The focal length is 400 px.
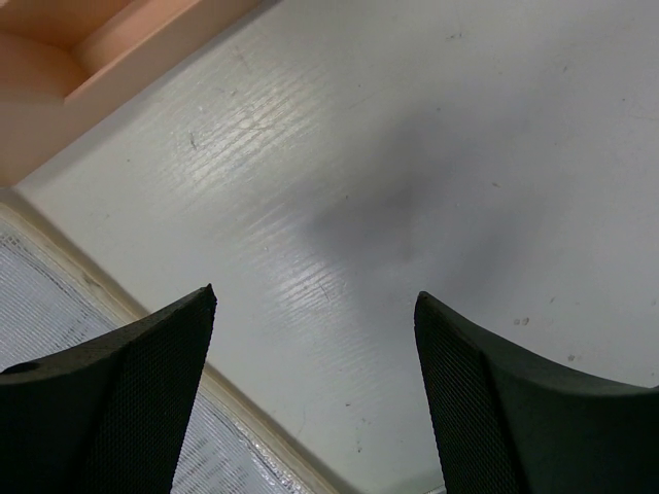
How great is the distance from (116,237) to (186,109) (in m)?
0.085

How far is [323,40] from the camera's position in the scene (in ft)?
0.651

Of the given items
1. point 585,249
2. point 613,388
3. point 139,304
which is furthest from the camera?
point 139,304

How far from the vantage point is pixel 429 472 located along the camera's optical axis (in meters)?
0.270

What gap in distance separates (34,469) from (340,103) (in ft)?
0.616

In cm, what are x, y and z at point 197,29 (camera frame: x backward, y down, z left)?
(-18.2, -10.0, 5.9)

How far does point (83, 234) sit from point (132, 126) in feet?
0.232

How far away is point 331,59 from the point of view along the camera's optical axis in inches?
7.90

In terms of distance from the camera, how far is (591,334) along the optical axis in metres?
0.236

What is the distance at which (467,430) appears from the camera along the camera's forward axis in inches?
3.56

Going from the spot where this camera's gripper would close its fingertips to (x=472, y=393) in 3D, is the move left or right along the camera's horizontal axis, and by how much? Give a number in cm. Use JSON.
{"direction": "right", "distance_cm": 3.8}

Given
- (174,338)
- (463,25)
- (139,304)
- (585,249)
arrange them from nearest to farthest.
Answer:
(174,338)
(463,25)
(585,249)
(139,304)

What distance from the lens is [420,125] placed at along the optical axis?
0.208 metres

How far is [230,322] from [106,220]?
92mm

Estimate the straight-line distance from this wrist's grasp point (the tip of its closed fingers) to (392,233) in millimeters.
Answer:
90

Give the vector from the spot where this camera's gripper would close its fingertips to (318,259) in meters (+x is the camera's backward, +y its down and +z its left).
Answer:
(-0.081, -0.012, -0.001)

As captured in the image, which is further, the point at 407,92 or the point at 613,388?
the point at 407,92

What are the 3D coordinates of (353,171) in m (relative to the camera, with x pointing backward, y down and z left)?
(-0.216, -0.042, -0.014)

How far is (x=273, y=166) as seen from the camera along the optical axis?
0.217 meters

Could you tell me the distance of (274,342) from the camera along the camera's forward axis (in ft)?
0.810

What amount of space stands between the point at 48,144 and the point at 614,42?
0.930ft

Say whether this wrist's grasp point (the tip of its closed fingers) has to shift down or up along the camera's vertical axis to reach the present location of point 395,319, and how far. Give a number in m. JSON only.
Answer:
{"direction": "down", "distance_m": 0.024}

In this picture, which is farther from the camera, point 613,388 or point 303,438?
point 303,438

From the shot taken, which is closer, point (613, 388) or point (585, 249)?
point (613, 388)

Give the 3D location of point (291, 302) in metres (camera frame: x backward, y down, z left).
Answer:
(-0.239, 0.031, 0.021)

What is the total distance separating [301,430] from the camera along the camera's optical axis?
0.870 ft

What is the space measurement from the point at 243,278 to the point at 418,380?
0.125 m
